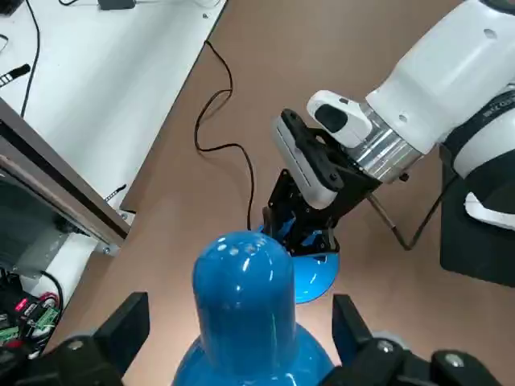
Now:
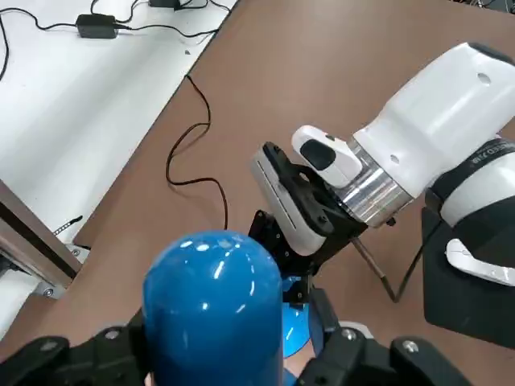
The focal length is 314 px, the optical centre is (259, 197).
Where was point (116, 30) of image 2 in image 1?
[134, 0]
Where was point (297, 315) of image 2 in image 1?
[319, 264]
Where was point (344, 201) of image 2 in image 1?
[358, 160]
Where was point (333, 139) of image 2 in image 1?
[347, 102]
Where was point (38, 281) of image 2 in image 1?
[97, 241]
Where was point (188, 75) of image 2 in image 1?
[208, 41]
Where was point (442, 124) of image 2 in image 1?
[448, 83]
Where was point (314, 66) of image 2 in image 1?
[334, 19]
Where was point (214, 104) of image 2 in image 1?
[235, 70]
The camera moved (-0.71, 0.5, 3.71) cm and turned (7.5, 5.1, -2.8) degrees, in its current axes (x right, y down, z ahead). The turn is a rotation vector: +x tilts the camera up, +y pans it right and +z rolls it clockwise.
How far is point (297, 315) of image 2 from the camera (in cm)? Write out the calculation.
Match in image 1: (319, 264)
Lens distortion: small
Without the rotation = (319, 264) rotated by (-7.5, -5.1, 2.8) degrees = (288, 310)
Parallax in x = 288 - 297 = -9 px, too small to triangulate
Estimated depth ≈ 41.6 cm
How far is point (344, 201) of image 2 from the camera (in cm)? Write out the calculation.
Match in image 1: (358, 160)
Lens distortion: small
Without the rotation = (358, 160) rotated by (-7.5, -5.1, 2.8) degrees = (328, 206)
Parallax in x = 328 - 344 = -16 px
Pixels from centre = 328 - 259 = 69 px
Depth = (focal length × move right - pixels from centre × move ahead) / parallax = (314 × (-0.71) - 69 × 3.71) / (-16) = (-222.94 - 255.99) / (-16) = -478.93 / (-16) = 29.9 cm
